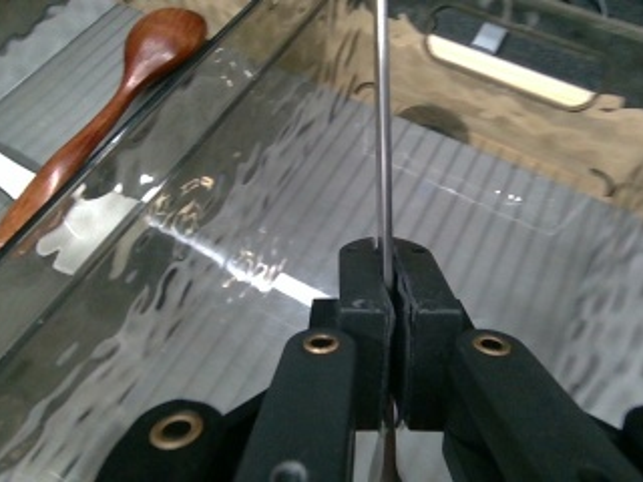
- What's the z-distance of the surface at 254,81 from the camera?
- 160 millimetres
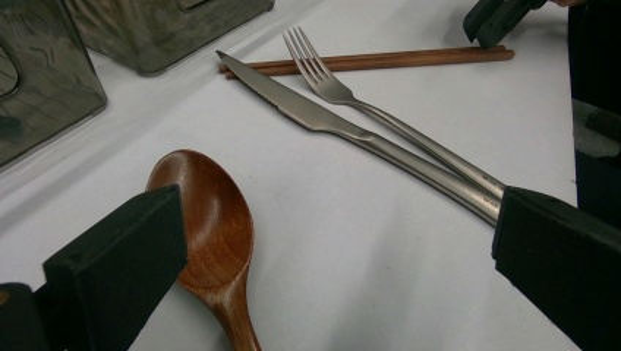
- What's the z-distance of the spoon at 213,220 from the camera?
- 139 millimetres
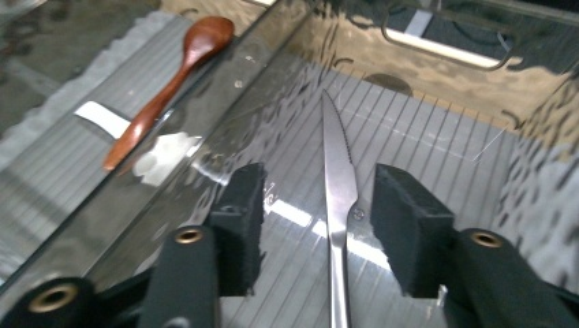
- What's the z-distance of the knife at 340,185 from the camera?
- 199 millimetres
